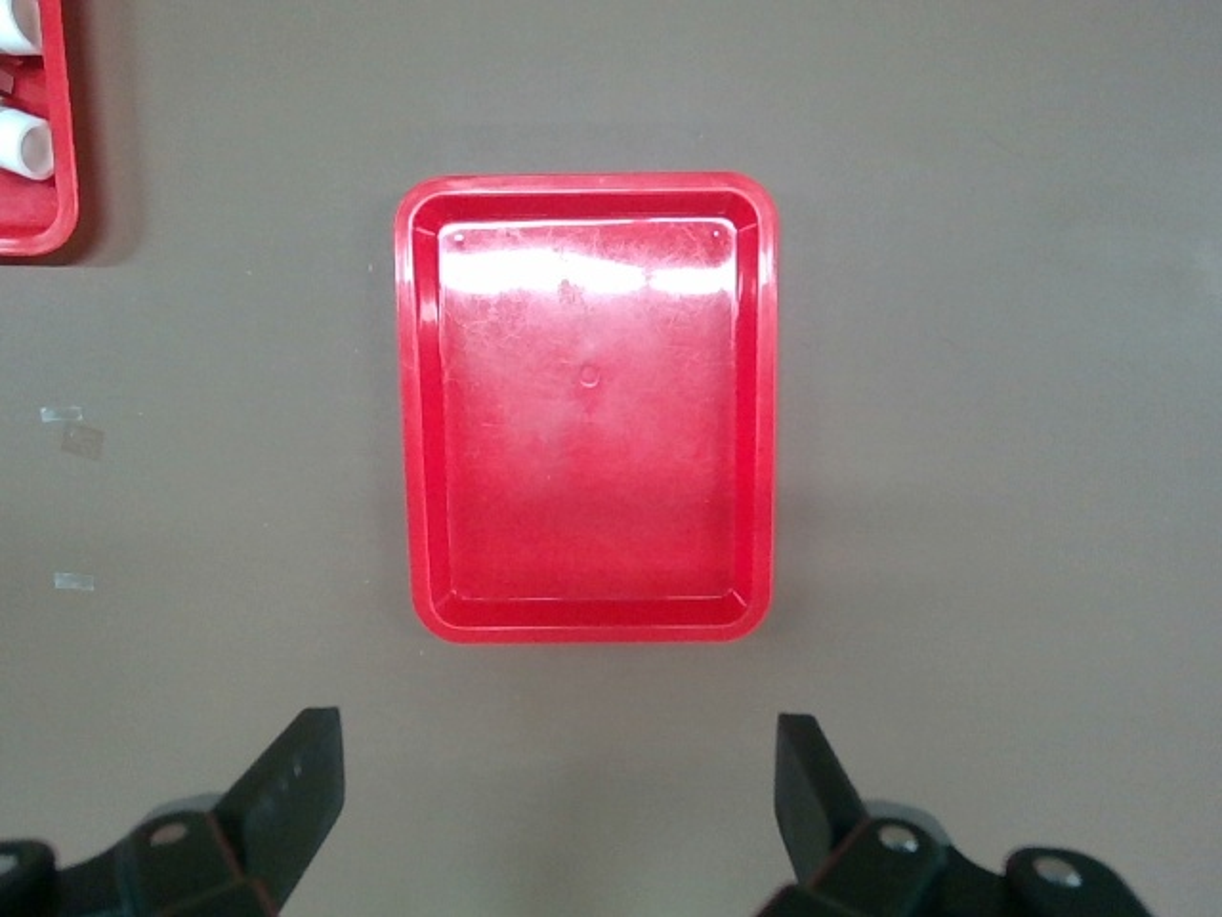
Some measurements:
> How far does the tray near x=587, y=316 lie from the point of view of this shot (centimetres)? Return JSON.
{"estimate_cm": 54.3}
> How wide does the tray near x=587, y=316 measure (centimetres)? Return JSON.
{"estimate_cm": 26.3}
